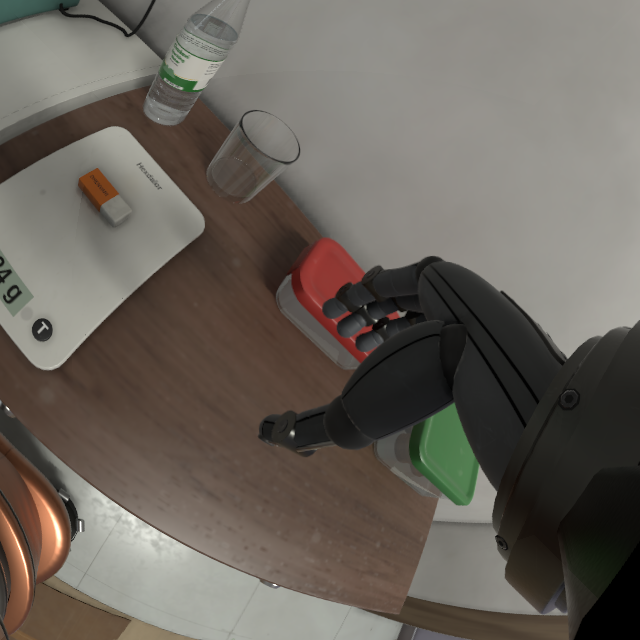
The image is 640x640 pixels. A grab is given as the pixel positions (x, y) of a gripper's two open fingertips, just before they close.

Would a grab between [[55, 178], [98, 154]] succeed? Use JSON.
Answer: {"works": false, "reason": "misses"}

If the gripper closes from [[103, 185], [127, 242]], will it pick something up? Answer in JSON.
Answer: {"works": false, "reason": "finger_hits_object"}

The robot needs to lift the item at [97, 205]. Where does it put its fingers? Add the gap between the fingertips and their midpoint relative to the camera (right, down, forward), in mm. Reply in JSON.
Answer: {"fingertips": [[85, 211], [121, 188]], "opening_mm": 45, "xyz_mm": [-197, -110, 229]}

